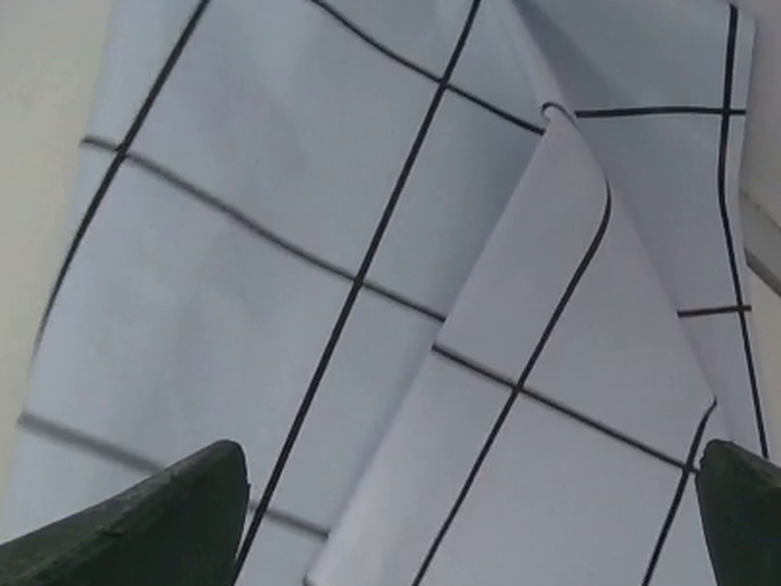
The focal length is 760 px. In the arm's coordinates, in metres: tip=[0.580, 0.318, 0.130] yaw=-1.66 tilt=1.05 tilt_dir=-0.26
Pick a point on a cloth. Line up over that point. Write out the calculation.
Cloth: pixel (406, 221)
Spot straight below the gripper: (381, 460)
Gap right in the image ~ 0.008 m
Gap up in the image ~ 0.083 m
Image right, in the arm's axes = (cos(yaw), sin(yaw)) = (cos(-1.66), sin(-1.66)) = (-0.089, -0.996)
Image up, in the arm's axes = (-sin(yaw), cos(yaw)) = (0.996, -0.089)
Move = gap right * image right + gap up * image up = 0.008 * (-0.089, -0.996) + 0.083 * (0.996, -0.089) = (0.082, -0.015) m
Goal = tip + move = (0.580, 0.318) + (0.082, -0.015) = (0.662, 0.303) m
Distance to move = sqrt(0.082**2 + (-0.015)**2) = 0.083 m
Lined up before the move (within 0.02 m)? 0.083 >= 0.02, so no
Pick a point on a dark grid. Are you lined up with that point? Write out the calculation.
Dark grid: pixel (596, 242)
Spot straight below the gripper: (381, 460)
Gap right in the image ~ 0.077 m
Gap up in the image ~ 0.080 m
Image right, in the arm's axes = (cos(yaw), sin(yaw)) = (cos(-1.66), sin(-1.66)) = (-0.089, -0.996)
Image up, in the arm's axes = (-sin(yaw), cos(yaw)) = (0.996, -0.089)
Move = gap right * image right + gap up * image up = 0.077 * (-0.089, -0.996) + 0.080 * (0.996, -0.089) = (0.073, -0.084) m
Goal = tip + move = (0.580, 0.318) + (0.073, -0.084) = (0.653, 0.234) m
Distance to move = sqrt(0.073**2 + (-0.084)**2) = 0.111 m
Lined up (within 0.02 m)? 0.111 >= 0.02, so no
